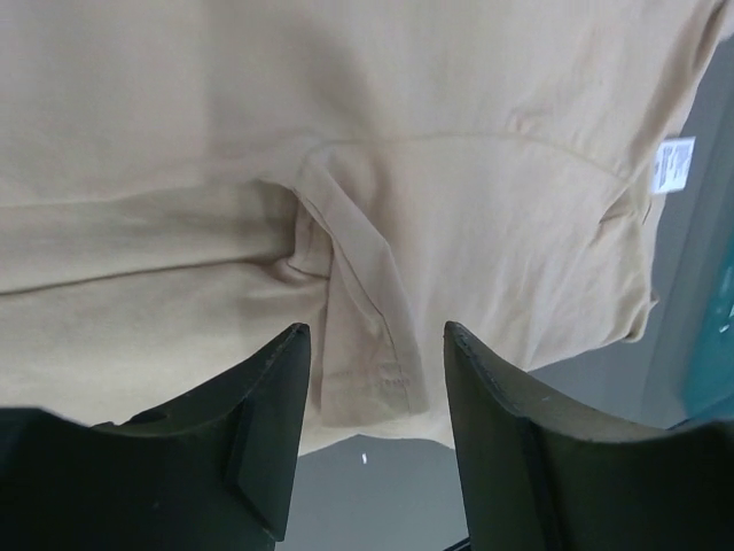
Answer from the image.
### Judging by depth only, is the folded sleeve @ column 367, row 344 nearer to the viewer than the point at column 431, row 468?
Yes.

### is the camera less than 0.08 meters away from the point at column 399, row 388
No.

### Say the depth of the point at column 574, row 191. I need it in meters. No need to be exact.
~0.24 meters.

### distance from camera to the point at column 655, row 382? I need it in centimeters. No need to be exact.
~39 centimeters.

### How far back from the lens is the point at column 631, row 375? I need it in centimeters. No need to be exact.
~36 centimeters.

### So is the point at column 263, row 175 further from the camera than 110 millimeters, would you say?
Yes.

